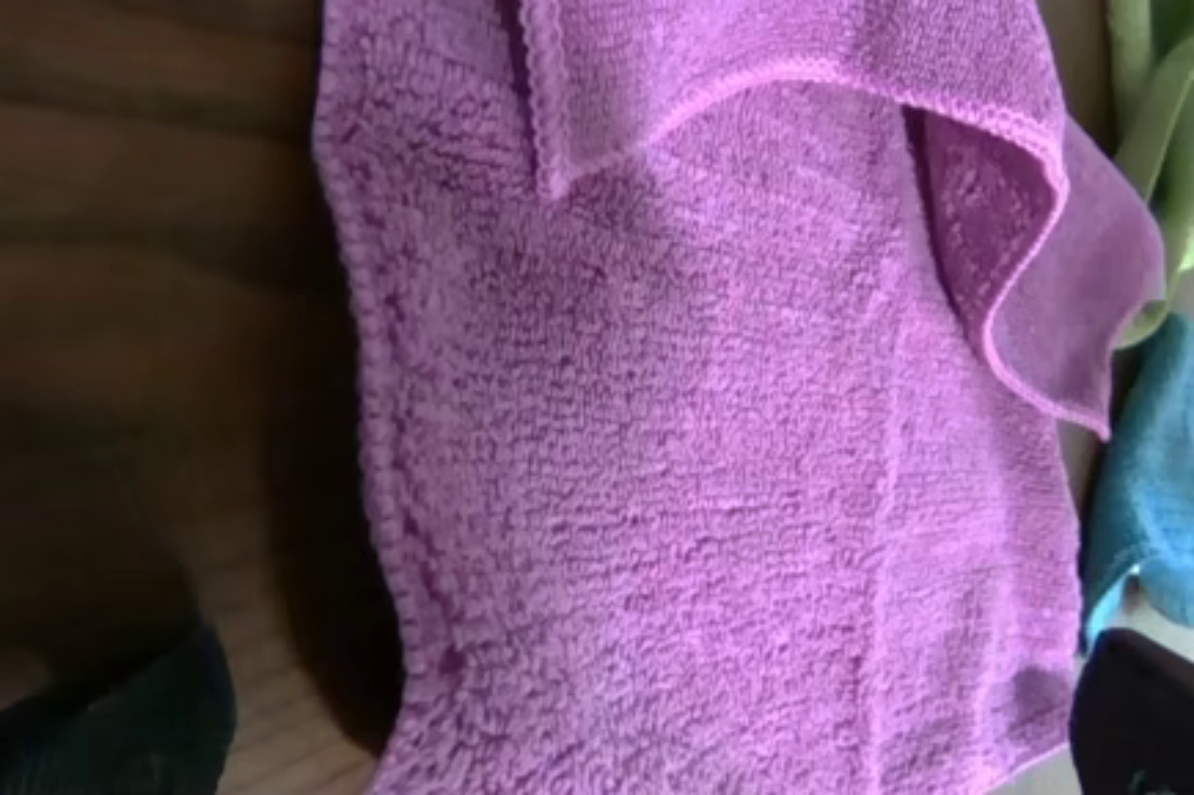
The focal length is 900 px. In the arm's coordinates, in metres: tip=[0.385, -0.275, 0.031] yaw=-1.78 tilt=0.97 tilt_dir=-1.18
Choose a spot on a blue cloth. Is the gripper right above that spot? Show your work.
Blue cloth: at (1162, 532)
Going straight down, the gripper lands at: (471, 626)
Offset right in the picture ≈ 0.353 m
Offset up in the picture ≈ -0.030 m (as if seen from straight overhead; perspective puts the point's pixel above the landing spot)
Picture right, in the arm's axes = (cos(yaw), sin(yaw)) = (cos(-1.78), sin(-1.78)) = (-0.208, -0.978)
Picture up, in the arm's axes = (-sin(yaw), cos(yaw)) = (0.978, -0.208)
Move = offset right × picture right + offset up × picture up = 0.353 × (-0.208, -0.978) + (-0.030) × (0.978, -0.208) = (-0.103, -0.339) m
Target = tip + move = (0.385, -0.275) + (-0.103, -0.339) = (0.282, -0.614) m
Length of the move = √((-0.103)² + (-0.339)²) = 0.354 m
Lined up (within 0.02 m)? 0.354 ≥ 0.02, so no
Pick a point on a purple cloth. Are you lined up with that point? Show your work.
Purple cloth: at (744, 287)
Going straight down, the gripper lands at: (471, 626)
Offset right in the picture ≈ 0.074 m
Offset up in the picture ≈ 0.050 m
Picture right, in the arm's axes = (cos(yaw), sin(yaw)) = (cos(-1.78), sin(-1.78)) = (-0.208, -0.978)
Picture up, in the arm's axes = (-sin(yaw), cos(yaw)) = (0.978, -0.208)
Move = offset right × picture right + offset up × picture up = 0.074 × (-0.208, -0.978) + 0.050 × (0.978, -0.208) = (0.034, -0.083) m
Target = tip + move = (0.385, -0.275) + (0.034, -0.083) = (0.419, -0.358) m
Length of the move = √(0.034² + (-0.083)²) = 0.090 m
Lined up (within 0.02 m)? 0.090 ≥ 0.02, so no
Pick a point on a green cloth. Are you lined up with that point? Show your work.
Green cloth: at (1184, 94)
Going straight down, the gripper lands at: (471, 626)
Offset right in the picture ≈ 0.353 m
Offset up in the picture ≈ 0.153 m
Picture right, in the arm's axes = (cos(yaw), sin(yaw)) = (cos(-1.78), sin(-1.78)) = (-0.208, -0.978)
Picture up, in the arm's axes = (-sin(yaw), cos(yaw)) = (0.978, -0.208)
Move = offset right × picture right + offset up × picture up = 0.353 × (-0.208, -0.978) + 0.153 × (0.978, -0.208) = (0.076, -0.377) m
Target = tip + move = (0.385, -0.275) + (0.076, -0.377) = (0.461, -0.652) m
Length of the move = √(0.076² + (-0.377)²) = 0.385 m
Lined up (within 0.02 m)? 0.385 ≥ 0.02, so no
